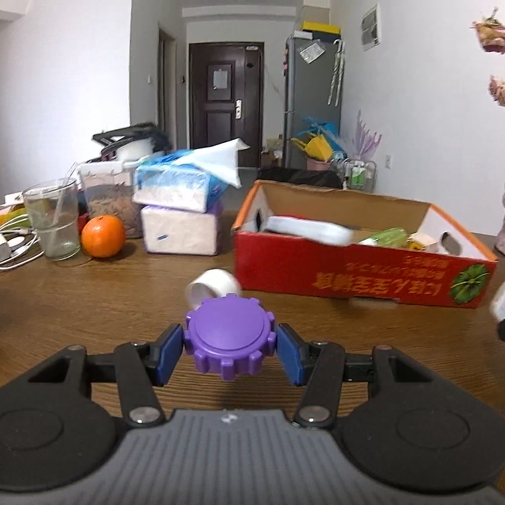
### Look at the purple gear-edged cap at x=228, y=333. Is the red cardboard box at x=270, y=262 closer to the camera than that, or farther?
farther

### With fingers that open to 3 inches, is the purple gear-edged cap at x=228, y=333 too wide for the gripper to close around it?
no

